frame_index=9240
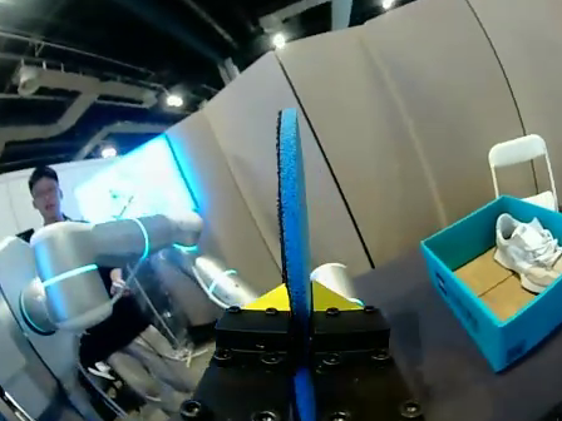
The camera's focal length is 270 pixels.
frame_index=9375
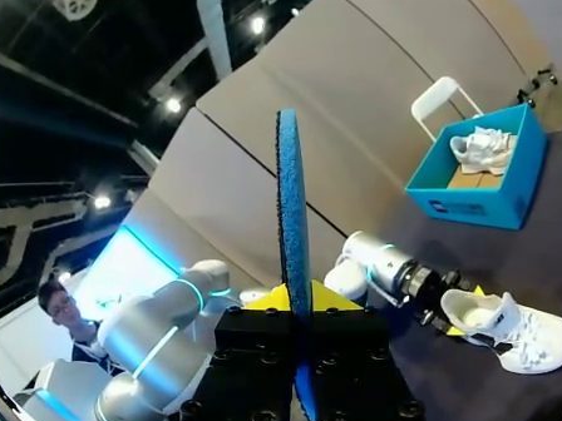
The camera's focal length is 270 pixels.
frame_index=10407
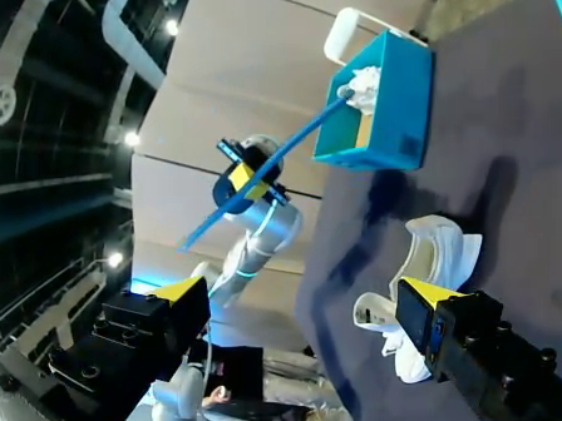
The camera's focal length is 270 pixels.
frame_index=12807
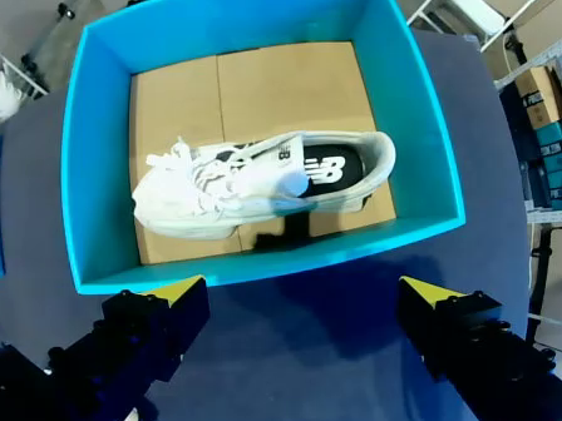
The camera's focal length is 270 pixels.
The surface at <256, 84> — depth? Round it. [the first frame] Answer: 158 cm
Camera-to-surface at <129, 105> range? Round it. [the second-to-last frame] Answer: 490 cm
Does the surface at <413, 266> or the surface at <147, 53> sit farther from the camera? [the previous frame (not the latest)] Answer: the surface at <147, 53>
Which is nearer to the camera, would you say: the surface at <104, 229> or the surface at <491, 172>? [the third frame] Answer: the surface at <491, 172>
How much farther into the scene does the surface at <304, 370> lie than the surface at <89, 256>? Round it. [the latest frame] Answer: 12 cm
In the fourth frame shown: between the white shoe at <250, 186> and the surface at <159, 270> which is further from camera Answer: the surface at <159, 270>
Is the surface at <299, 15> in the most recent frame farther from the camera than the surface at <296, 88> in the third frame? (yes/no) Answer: no
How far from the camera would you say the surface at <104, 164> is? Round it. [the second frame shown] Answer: 471 cm
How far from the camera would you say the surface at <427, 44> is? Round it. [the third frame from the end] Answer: 153 cm
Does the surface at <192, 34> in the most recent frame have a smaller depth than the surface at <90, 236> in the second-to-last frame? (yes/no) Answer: yes
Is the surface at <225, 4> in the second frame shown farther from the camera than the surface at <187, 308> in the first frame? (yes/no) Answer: yes
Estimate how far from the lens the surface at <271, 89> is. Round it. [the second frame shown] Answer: 175 cm
